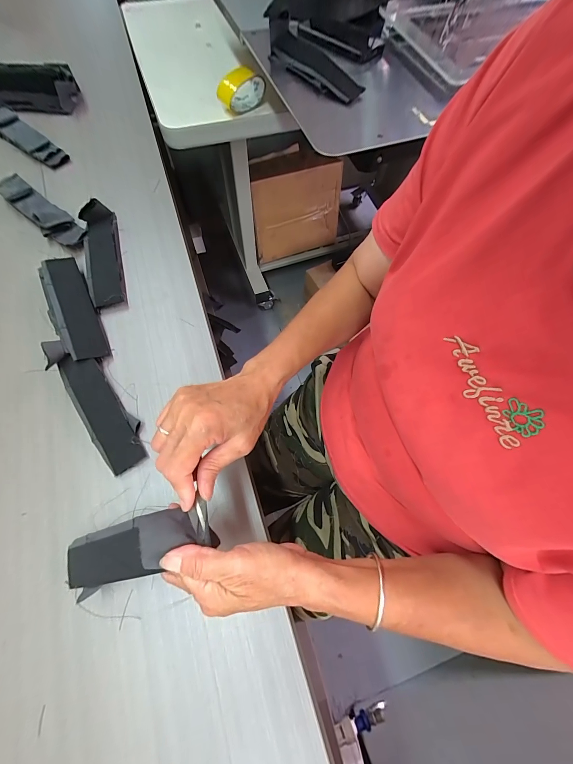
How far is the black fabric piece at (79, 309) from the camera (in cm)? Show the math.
Endpoints: (53, 259), (91, 359)
Physical span ~ 15.2 cm
Apparent span = sqrt((91 - 53)**2 + (359 - 259)**2) = 107 px
Focal length ~ 290 px
Depth = focal length * physical span / apparent span = 290 * 15.2 / 107 = 41.2 cm
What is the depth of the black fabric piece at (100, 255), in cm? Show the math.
Endpoints: (93, 198), (109, 308)
Physical span ~ 17.0 cm
Apparent span = sqrt((109 - 93)**2 + (308 - 198)**2) = 111 px
Depth = focal length * physical span / apparent span = 290 * 17.0 / 111 = 44.4 cm
